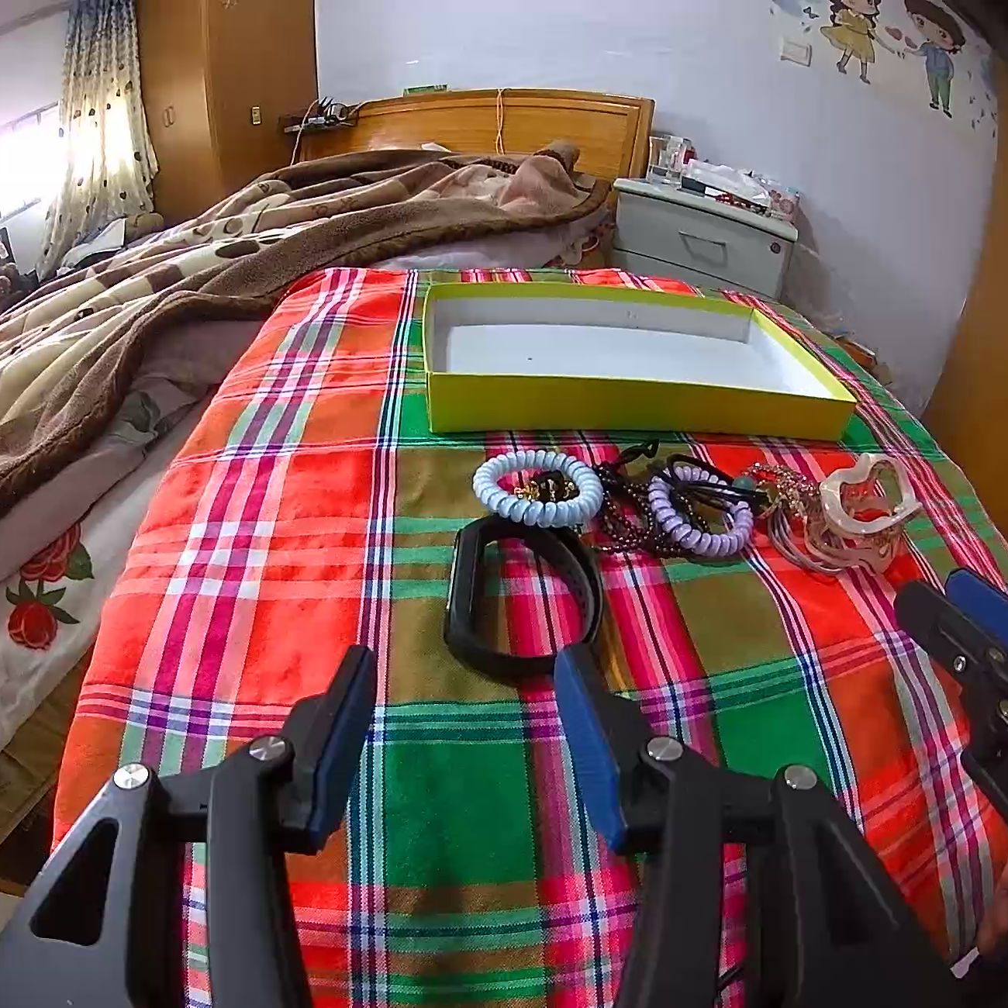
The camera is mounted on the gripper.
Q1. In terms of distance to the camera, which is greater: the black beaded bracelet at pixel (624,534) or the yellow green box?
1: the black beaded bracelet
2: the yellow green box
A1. 2

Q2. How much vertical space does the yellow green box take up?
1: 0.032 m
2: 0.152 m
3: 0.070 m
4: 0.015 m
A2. 1

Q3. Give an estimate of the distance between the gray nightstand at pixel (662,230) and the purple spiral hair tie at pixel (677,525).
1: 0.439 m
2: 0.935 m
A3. 2

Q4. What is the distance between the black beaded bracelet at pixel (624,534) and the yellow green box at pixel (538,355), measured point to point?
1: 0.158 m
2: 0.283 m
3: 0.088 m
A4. 1

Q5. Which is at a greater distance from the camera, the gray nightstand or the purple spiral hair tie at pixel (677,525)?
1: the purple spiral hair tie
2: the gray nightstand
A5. 2

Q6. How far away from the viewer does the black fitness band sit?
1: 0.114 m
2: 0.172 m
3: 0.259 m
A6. 2

